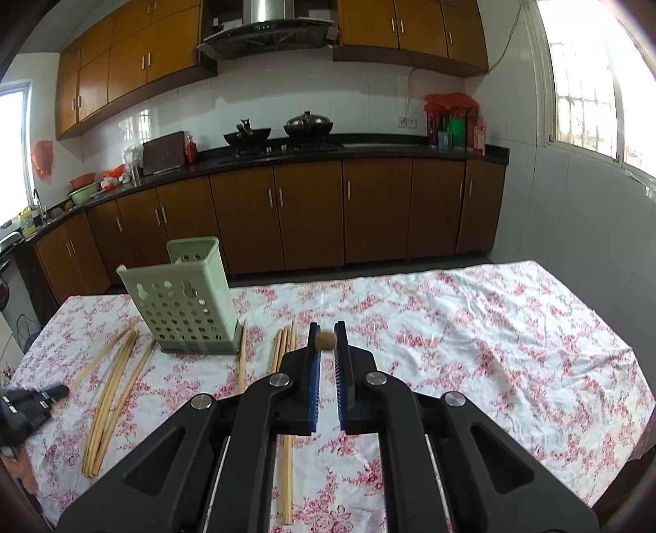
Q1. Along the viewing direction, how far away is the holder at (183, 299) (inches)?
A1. About 9.8 in.

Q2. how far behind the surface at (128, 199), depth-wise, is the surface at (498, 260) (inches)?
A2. About 14.2 in.

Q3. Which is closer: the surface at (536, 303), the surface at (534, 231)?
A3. The surface at (536, 303).

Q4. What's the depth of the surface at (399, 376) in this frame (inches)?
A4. About 10.3 in.

